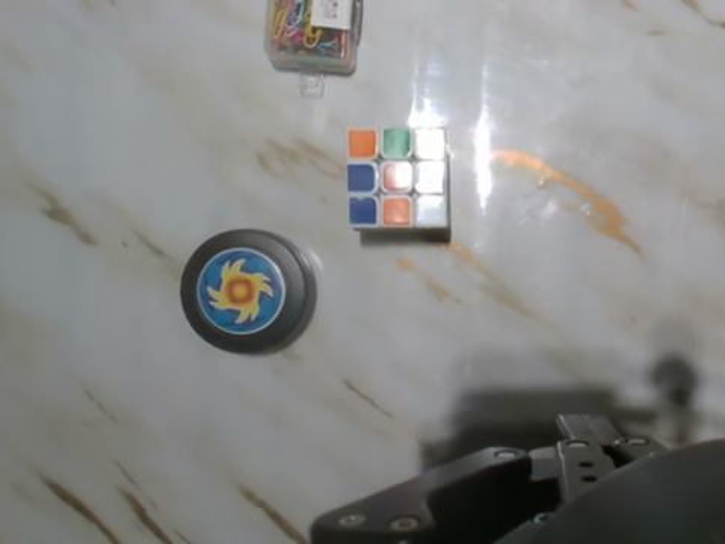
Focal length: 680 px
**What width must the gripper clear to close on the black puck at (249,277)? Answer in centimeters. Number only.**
7.5

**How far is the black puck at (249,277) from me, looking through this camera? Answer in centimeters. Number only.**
39.8

